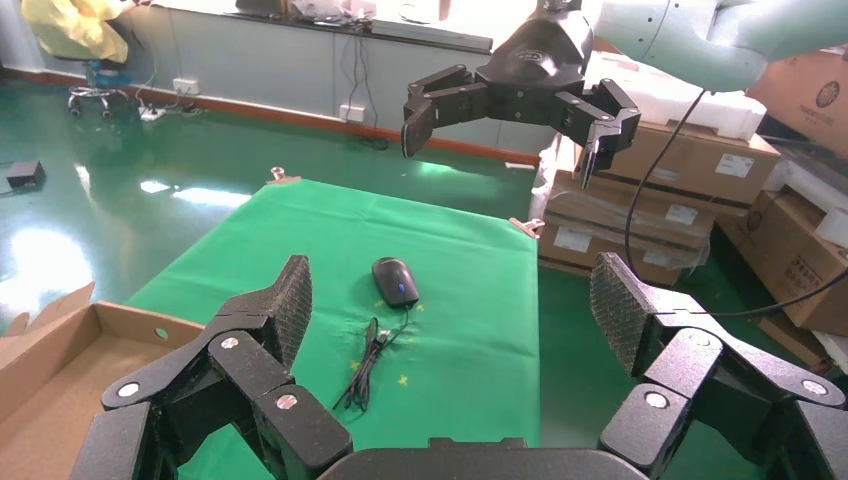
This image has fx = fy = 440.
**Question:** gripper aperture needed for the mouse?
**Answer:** 5.9cm.

